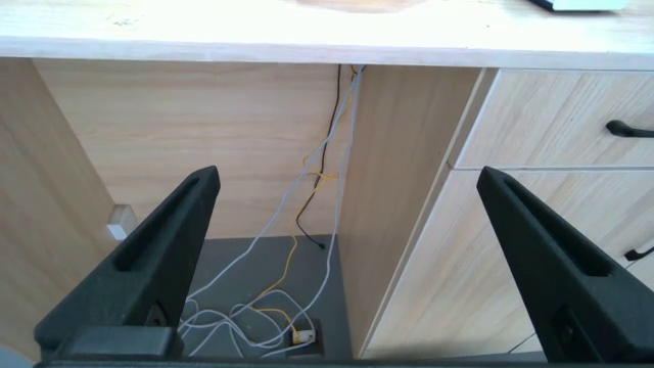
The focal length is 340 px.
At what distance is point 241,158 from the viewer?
100.3cm

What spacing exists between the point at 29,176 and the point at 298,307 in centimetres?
79.1

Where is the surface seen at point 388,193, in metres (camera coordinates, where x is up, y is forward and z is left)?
(-0.003, 0.646, -0.124)

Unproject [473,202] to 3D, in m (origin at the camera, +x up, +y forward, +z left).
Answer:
(-0.015, 0.478, -0.212)

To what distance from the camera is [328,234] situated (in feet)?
4.236

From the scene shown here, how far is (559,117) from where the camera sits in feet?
1.283

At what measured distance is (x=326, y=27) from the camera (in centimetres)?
33.4

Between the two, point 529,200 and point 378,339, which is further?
point 378,339

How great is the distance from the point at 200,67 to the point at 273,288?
0.720 metres

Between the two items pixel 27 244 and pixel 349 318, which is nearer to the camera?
pixel 27 244

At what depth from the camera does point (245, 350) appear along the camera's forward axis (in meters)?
1.042

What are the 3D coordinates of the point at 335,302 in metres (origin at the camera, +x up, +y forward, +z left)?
(-0.368, 1.138, -0.041)

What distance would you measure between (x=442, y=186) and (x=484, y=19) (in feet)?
0.654

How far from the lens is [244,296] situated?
3.707 feet

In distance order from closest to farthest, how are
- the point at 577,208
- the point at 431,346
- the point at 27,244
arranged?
the point at 577,208, the point at 27,244, the point at 431,346

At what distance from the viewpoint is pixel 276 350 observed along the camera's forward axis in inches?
41.06

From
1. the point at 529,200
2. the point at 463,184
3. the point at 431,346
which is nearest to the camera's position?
the point at 529,200

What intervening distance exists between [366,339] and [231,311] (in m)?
0.469

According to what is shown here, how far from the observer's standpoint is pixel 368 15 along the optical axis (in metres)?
0.350

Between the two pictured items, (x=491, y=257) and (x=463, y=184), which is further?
(x=491, y=257)

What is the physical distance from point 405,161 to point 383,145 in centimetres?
11.9

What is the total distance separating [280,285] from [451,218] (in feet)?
2.595

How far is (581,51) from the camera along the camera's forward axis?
32.5 centimetres
